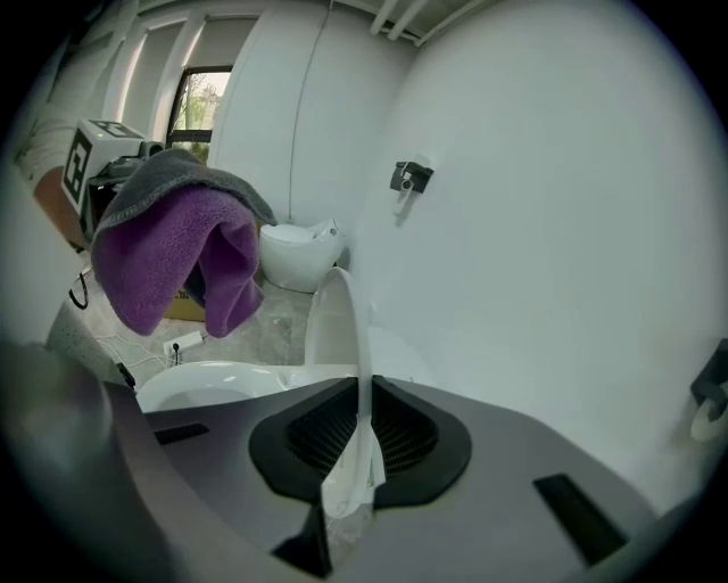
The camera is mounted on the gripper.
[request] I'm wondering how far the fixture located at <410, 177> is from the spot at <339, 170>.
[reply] 1.067 metres.
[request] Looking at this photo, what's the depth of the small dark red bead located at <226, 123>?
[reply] I'd need a view that shows the small dark red bead, and this one doesn't.
